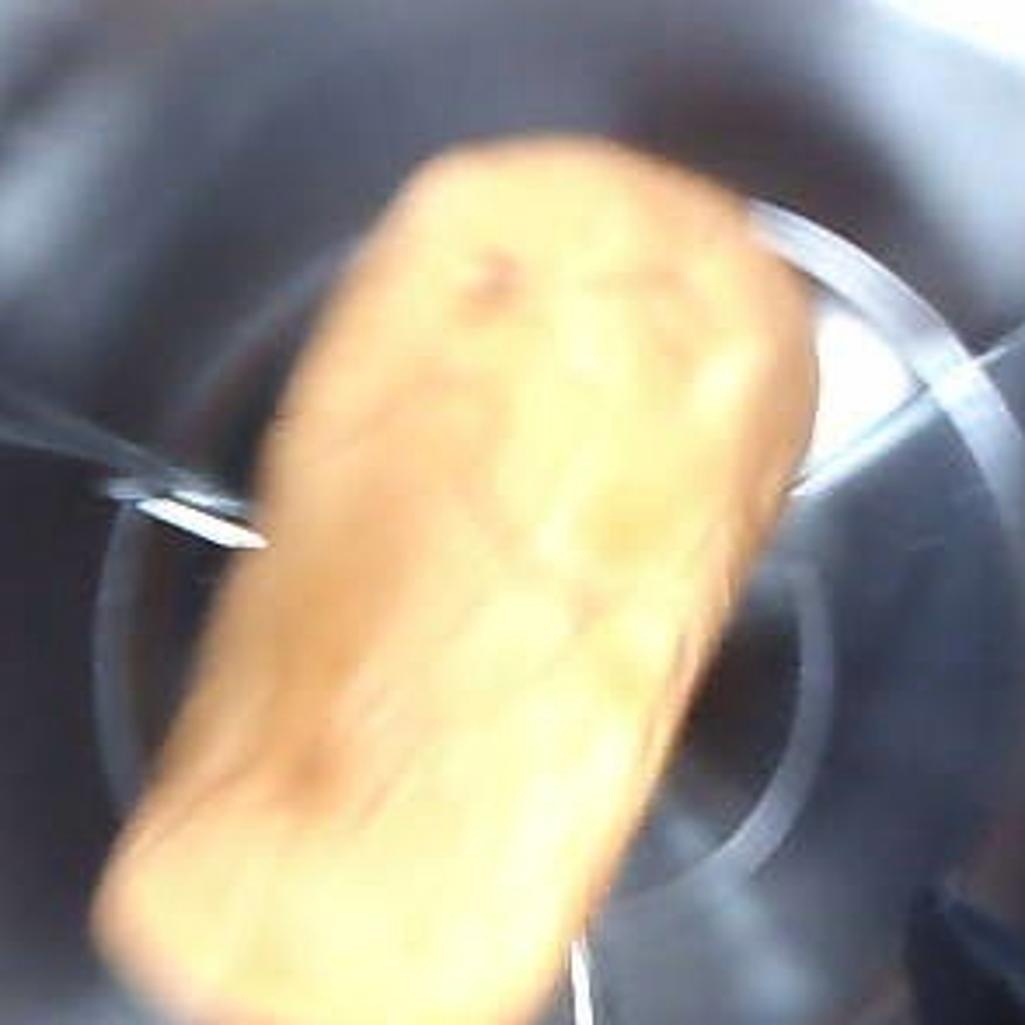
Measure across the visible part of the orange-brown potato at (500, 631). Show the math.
Physical span: about 4.3 cm
Opposite edges: (257, 524), (688, 714)
Span in the image = sqrt((688 - 257)^2 + (714 - 524)^2) = 471 px
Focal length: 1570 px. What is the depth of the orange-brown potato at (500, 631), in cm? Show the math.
Distance = focal length * physical span / span in the image = 1570 * 4.3 / 471 = 14.3 cm
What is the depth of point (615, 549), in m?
0.133
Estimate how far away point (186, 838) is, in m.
0.144
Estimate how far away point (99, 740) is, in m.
0.194
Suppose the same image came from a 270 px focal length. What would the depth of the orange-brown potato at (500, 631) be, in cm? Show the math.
Distance = focal length * physical span / span in the image = 270 * 4.3 / 471 = 2.5 cm
